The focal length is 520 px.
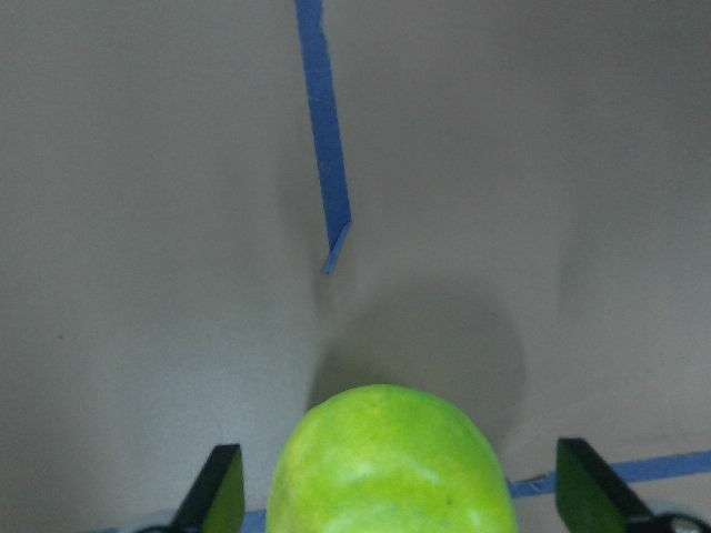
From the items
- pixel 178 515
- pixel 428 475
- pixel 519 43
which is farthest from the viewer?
pixel 519 43

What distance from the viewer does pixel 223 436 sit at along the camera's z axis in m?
0.21

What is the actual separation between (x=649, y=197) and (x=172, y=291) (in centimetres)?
18.6

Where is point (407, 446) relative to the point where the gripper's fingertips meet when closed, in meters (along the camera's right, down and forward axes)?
(0.004, 0.000, 0.004)

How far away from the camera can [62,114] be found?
0.19 meters

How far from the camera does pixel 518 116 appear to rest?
191mm

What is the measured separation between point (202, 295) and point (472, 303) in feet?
0.34

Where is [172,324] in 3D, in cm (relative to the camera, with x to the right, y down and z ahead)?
(-7.2, 2.3, 20.1)

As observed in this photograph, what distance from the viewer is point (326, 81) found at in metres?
0.19

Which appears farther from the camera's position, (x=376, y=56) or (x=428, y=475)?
(x=376, y=56)

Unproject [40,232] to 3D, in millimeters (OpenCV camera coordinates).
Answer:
(-121, -13, 196)

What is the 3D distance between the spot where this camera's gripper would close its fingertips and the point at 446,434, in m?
0.02

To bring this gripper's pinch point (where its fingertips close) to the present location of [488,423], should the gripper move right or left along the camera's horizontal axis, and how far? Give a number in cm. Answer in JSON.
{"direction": "right", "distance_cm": 4.1}

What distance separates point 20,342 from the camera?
0.20m

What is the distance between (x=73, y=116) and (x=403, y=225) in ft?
0.42

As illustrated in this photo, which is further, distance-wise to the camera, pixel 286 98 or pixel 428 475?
pixel 286 98

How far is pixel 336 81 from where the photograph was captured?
0.19 m

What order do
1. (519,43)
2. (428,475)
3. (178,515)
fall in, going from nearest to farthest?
(178,515), (428,475), (519,43)

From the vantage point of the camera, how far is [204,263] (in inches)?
7.80

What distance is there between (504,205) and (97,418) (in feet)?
0.59

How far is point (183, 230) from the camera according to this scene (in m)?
0.20

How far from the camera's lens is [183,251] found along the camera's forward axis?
7.77 inches

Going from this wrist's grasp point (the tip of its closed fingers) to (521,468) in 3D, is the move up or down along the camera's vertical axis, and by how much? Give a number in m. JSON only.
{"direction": "down", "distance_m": 0.024}

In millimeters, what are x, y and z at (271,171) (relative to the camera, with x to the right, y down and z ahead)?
(-32, -36, 194)

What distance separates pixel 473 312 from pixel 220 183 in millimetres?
109

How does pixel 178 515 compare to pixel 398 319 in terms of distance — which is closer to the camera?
pixel 178 515

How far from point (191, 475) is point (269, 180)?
0.12 m
